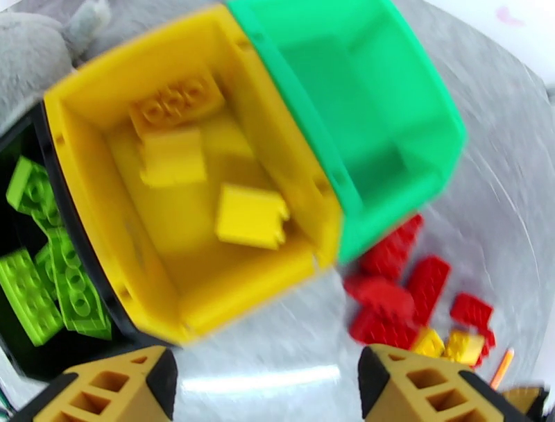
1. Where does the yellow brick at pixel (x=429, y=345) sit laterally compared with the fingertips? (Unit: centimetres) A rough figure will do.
Right 15 centimetres
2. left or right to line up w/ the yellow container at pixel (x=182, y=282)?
Left
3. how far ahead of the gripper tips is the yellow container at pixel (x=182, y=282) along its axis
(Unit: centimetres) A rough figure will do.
Around 10 centimetres
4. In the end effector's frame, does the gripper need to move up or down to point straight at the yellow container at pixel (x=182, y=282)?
Down
